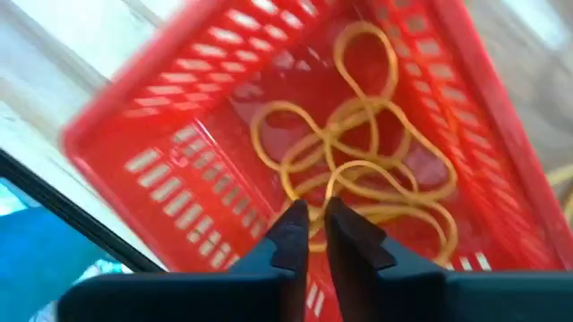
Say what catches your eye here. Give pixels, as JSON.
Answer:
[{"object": "yellow rubber bands", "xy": [358, 170]}]

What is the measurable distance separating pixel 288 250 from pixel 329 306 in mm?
112

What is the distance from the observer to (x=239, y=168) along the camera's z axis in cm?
14.4

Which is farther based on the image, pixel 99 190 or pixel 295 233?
pixel 99 190

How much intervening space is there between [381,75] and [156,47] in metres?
0.08

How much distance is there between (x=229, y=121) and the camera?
135 mm

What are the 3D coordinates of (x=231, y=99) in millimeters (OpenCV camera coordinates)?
(-27, -28, 131)

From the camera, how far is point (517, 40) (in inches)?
4.00

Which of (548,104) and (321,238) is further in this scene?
(321,238)

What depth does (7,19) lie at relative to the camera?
14.2 centimetres

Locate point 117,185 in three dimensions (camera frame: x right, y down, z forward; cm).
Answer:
(-6.0, 0.8, 9.9)

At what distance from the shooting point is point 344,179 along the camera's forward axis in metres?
0.13

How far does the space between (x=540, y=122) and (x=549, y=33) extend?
0.03 m

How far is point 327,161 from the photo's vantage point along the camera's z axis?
131 millimetres

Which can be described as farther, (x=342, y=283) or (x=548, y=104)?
(x=548, y=104)

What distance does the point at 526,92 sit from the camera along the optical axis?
107mm

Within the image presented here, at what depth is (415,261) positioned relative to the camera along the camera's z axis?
0.06m

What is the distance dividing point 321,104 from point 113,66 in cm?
10.4
